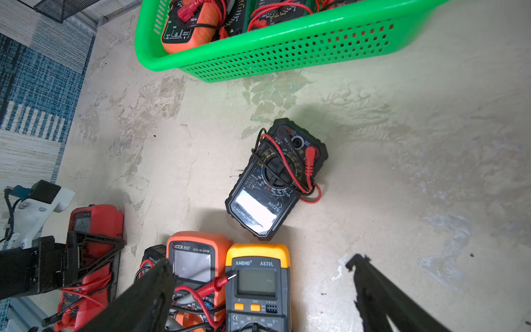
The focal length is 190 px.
[request] Can you confirm the jaws are lined up with the yellow ANENG multimeter at (259, 289) to within 2 in?
1: No
2: Yes
[reply] 1
[request] What is the vertical displacement of the green basket at (310, 42) from the gripper axis in the gripper frame?
1: 4 in up
2: 4 in down
[reply] 1
[request] how much left or right till im lined up with the green basket at (310, 42)
1: 2 in left
2: 2 in right
[reply] 2
[request] What's the approach-axis offset to the green basket at (310, 42) from the fingertips?
1: 2 in
2: 6 in
3: 4 in
[reply] 2
